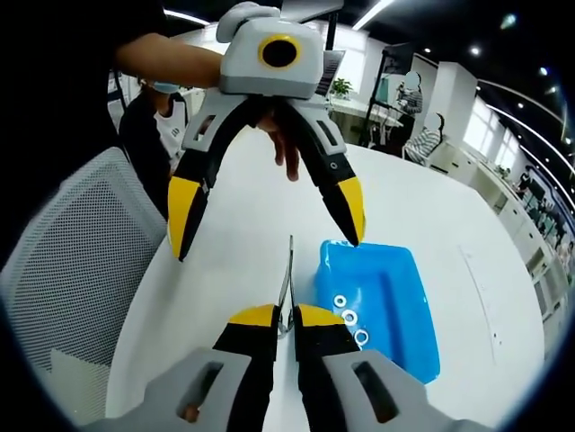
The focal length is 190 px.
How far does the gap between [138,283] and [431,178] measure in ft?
2.88

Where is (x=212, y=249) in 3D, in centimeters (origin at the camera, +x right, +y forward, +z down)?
(-10.2, 23.9, 4.0)

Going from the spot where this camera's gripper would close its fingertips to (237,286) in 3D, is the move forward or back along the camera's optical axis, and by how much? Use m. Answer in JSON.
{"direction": "forward", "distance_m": 0.081}

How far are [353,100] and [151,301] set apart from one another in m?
3.50

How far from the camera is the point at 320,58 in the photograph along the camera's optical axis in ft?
0.33

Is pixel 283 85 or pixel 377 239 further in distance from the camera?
pixel 377 239

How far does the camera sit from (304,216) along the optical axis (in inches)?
12.18

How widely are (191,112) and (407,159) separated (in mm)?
3118

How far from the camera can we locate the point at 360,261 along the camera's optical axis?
22.0 cm

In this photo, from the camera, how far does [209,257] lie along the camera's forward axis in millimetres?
228

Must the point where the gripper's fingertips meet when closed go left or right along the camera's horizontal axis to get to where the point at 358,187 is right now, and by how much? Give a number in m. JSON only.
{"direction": "right", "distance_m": 0.049}

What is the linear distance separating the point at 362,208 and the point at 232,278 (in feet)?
0.54

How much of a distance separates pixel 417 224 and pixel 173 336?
452 mm

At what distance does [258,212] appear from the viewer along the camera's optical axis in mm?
303

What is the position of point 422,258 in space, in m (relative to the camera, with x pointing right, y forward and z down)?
(0.234, 0.268, 0.067)

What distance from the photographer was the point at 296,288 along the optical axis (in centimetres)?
21.4

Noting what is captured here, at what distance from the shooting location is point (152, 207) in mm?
230

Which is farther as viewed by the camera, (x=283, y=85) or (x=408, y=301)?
(x=408, y=301)

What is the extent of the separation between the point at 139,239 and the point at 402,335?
1.211 ft

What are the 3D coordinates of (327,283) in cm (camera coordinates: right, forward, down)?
(3.6, 16.9, 6.0)

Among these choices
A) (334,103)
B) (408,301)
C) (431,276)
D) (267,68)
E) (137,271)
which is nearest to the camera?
(267,68)

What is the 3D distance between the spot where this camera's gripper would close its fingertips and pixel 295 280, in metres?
0.10

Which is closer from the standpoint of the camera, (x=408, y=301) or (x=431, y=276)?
(x=408, y=301)

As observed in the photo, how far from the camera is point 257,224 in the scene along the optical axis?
0.929 ft

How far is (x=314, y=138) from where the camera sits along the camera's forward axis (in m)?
0.14

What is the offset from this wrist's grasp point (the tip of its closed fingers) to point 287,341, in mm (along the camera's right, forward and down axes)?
(-5, 41, 62)

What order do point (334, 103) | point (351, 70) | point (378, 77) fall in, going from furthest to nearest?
point (351, 70)
point (334, 103)
point (378, 77)
